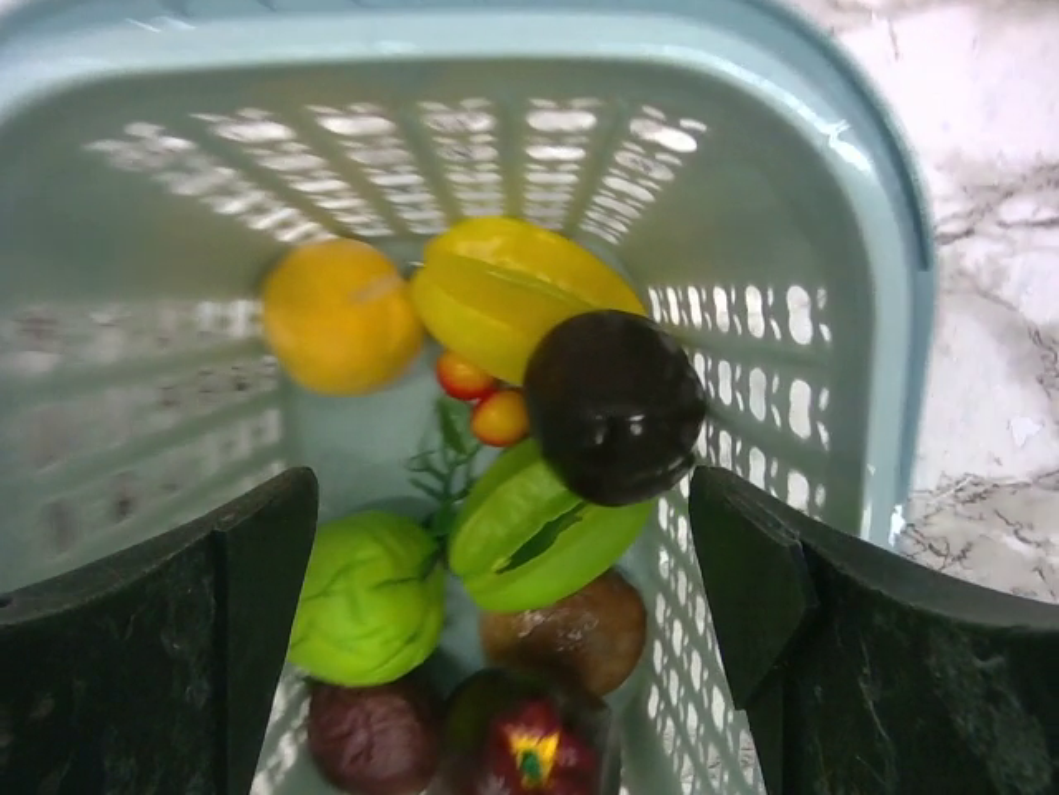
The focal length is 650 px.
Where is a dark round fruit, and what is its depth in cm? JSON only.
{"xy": [616, 404], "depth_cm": 19.1}
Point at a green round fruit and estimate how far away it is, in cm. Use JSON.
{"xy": [373, 597], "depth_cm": 23.6}
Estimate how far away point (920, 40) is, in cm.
27.1
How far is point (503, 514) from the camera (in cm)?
24.7
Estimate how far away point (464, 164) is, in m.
0.168
